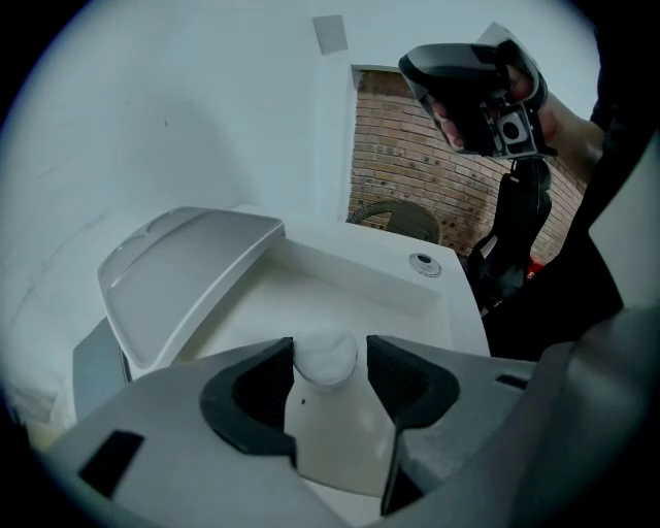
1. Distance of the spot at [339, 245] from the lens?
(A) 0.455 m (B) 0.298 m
(B) 0.298 m
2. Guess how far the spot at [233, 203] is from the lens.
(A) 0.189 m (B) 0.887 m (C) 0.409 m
(C) 0.409 m
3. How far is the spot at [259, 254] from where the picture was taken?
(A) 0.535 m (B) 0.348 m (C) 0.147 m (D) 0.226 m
(C) 0.147 m
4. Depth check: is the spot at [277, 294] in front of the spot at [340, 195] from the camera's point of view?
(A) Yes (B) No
(A) Yes
